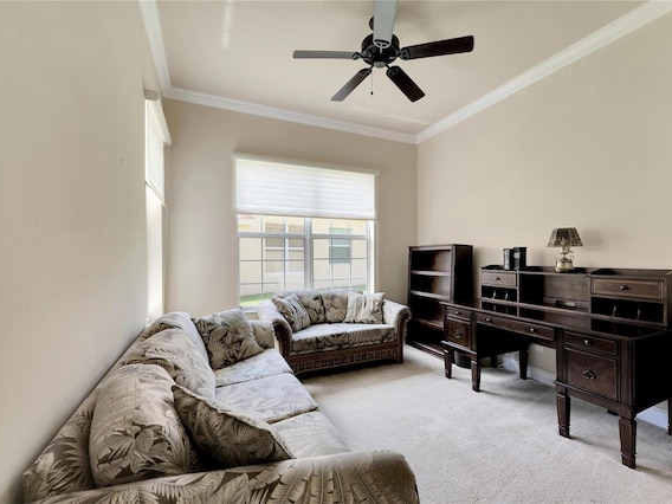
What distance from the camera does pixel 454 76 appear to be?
10.6 ft

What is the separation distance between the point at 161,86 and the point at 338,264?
2852 millimetres

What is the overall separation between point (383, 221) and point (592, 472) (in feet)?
11.1

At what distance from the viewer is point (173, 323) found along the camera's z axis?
6.85 feet

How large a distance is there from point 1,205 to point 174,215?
293 cm

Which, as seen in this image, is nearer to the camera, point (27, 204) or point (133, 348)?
point (27, 204)

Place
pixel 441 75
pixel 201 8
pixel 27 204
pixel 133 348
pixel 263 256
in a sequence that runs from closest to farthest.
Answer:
pixel 27 204 → pixel 133 348 → pixel 201 8 → pixel 441 75 → pixel 263 256

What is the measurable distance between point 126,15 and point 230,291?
103 inches

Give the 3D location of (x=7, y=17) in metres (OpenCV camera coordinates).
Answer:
(-0.84, -0.60, 0.85)

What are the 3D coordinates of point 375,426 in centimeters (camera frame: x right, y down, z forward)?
(29, 128, 235)

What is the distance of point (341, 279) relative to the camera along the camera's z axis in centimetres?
449

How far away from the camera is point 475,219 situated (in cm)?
386

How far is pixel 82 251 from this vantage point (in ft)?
4.28

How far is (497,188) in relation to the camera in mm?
3575

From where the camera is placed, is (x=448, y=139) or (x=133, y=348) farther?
(x=448, y=139)

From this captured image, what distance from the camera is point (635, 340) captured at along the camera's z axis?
6.04ft

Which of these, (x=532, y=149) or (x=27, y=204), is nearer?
(x=27, y=204)

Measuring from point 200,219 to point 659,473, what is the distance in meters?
4.21

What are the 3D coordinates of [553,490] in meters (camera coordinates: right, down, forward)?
(1.17, 1.28, 1.69)

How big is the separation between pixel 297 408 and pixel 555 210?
2901 mm

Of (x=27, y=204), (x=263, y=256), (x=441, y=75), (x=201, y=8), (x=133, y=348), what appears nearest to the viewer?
(x=27, y=204)

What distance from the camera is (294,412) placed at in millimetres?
1718

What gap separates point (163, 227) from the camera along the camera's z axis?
3.46 metres
